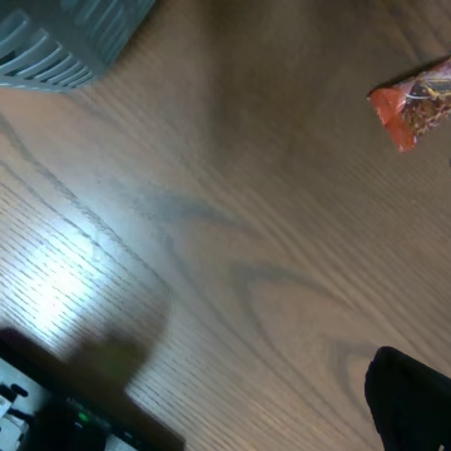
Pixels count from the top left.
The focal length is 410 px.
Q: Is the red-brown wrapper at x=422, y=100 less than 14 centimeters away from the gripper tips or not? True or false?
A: False.
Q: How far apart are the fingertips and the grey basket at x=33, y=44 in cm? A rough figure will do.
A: approx 12 centimeters
